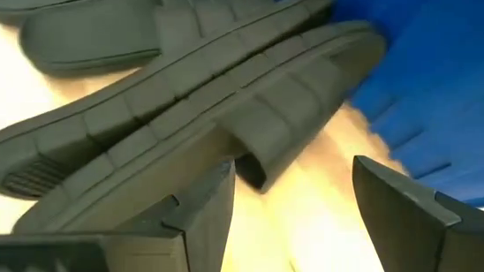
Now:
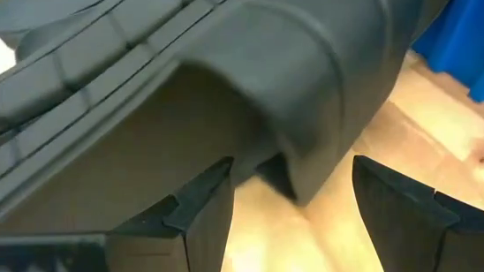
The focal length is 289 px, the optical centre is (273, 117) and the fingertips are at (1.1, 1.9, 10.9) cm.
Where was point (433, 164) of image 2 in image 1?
[340, 168]
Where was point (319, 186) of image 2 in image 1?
[273, 182]
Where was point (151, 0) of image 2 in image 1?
[191, 70]
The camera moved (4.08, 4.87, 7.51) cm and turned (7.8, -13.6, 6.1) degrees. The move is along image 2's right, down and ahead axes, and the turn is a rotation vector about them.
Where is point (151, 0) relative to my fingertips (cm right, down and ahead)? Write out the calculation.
Same point in image 1: (191, 70)
Lens distortion: small
With the camera's turn undone = (191, 70) rotated by (-7.8, 13.6, -6.1) degrees = (260, 116)
Disparity in y = 116 - 0 = 116 px
Pixels from centre = 116 - 117 = -1 px
Depth = (focal length × move down - pixels from centre × move ahead) / disparity = (289 × 4.87 - (-1) × 7.51) / 116 = (1407.43 - (-7.51)) / 116 = 1414.94 / 116 = 12.2 cm
Right of the camera = (x - centre x) × depth / focal length = (151 - 273) × 12.2 / 289 = -5.2 cm
Down from the camera = (y - centre y) × depth / focal length = (0 - 117) × 12.2 / 289 = -4.9 cm
Offset = (right, down, depth) - fingertips = (-5.2, -4.9, 12.2) - (1.1, 1.9, 10.9) = (-6.3, -6.8, 1.3) cm
If I closed now, would that point be between the fingertips? no
